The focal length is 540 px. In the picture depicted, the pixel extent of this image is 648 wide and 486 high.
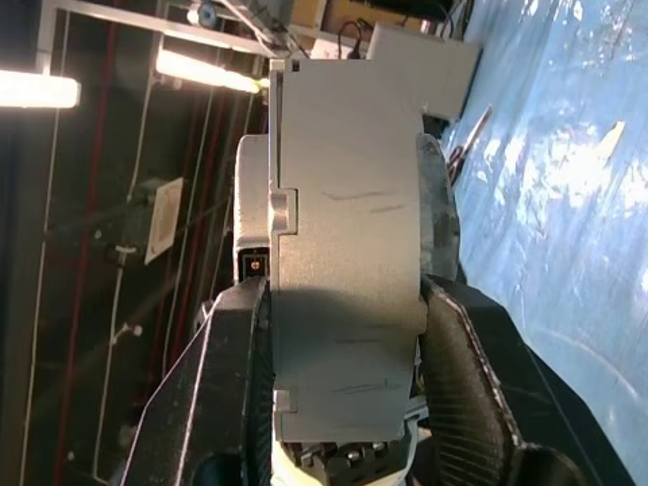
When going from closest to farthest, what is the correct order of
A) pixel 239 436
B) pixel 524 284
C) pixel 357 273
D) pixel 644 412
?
pixel 239 436 → pixel 357 273 → pixel 644 412 → pixel 524 284

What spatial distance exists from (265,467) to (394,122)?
0.196ft

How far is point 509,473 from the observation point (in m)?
0.063

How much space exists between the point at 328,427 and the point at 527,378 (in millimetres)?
46

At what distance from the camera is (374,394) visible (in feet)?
0.321

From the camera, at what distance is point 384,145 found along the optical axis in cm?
9.3

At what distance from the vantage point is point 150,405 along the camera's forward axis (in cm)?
6.5

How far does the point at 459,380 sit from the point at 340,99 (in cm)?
5.1

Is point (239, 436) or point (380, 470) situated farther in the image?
point (380, 470)

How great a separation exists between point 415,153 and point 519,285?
1.150ft

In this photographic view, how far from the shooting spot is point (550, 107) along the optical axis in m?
0.463

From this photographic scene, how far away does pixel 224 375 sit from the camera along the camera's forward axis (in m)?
0.067

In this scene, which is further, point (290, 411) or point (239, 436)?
point (290, 411)

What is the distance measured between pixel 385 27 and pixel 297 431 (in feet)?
2.780

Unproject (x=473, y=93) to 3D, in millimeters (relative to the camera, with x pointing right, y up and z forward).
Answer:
(236, 236, 861)

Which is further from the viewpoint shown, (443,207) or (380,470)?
(380,470)

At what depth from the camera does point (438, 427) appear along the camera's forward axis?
8.2 centimetres

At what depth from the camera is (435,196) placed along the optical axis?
106 mm

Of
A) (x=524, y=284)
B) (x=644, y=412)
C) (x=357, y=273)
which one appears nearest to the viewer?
(x=357, y=273)

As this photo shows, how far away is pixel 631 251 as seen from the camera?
0.282m

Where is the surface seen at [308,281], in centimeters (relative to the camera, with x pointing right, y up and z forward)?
(-0.2, -0.6, 8.9)

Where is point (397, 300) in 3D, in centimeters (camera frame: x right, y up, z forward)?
(1.2, -0.9, 8.9)

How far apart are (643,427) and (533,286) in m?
0.162
